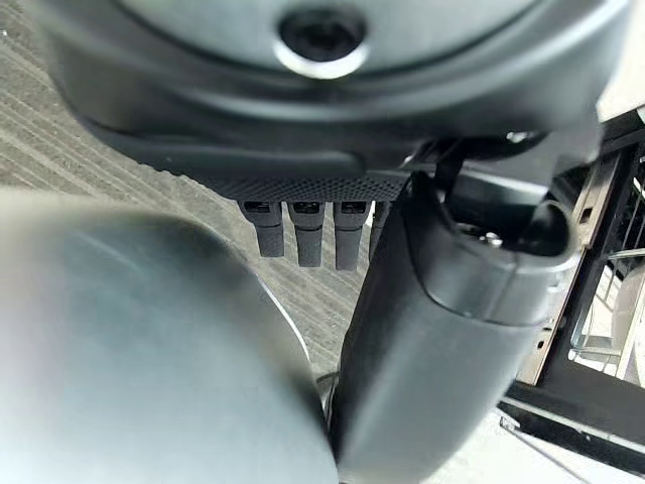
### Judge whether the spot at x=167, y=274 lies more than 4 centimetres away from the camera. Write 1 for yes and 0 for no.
1

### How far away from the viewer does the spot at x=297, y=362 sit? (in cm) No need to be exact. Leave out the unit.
9

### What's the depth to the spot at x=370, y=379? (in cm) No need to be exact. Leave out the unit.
7

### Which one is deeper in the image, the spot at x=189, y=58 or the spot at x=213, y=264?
spot at x=213, y=264

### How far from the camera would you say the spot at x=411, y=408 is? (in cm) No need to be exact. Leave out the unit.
7

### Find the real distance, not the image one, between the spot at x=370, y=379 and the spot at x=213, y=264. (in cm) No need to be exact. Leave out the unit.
5

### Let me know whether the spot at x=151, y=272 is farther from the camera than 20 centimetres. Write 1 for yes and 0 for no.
0

